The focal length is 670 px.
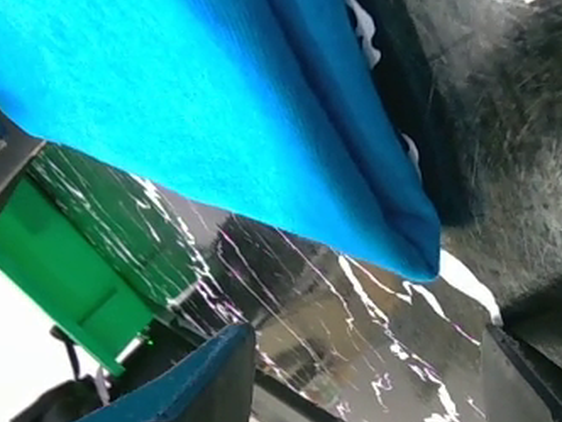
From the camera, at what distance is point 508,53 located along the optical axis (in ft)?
0.276

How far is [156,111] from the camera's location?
0.532 ft

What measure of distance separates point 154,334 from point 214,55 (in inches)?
20.72

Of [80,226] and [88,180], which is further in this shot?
[80,226]

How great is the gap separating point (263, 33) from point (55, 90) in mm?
126

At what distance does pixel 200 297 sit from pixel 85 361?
0.294 metres

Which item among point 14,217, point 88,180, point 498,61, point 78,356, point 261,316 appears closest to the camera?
point 498,61

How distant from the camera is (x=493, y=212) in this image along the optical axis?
111mm

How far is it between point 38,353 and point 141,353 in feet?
1.062

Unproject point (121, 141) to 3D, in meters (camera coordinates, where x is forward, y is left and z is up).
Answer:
(0.196, 0.044, 0.019)

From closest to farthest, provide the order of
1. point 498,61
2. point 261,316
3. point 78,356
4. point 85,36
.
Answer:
point 498,61 → point 85,36 → point 261,316 → point 78,356

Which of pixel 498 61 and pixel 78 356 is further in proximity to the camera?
pixel 78 356

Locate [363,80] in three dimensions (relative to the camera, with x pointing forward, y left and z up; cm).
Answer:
(10.6, -1.3, 2.1)

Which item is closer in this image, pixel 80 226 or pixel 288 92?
pixel 288 92

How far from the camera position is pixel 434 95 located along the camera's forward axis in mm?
102

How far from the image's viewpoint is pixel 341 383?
0.287 m

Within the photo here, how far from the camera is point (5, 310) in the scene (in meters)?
0.840

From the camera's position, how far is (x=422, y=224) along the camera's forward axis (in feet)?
0.397

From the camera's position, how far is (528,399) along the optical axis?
0.101 meters

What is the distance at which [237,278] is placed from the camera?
283mm

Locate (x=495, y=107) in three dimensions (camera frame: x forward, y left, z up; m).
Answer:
(0.093, -0.031, 0.015)

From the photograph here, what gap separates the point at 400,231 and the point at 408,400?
0.424 ft

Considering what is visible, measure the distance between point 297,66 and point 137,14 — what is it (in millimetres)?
39
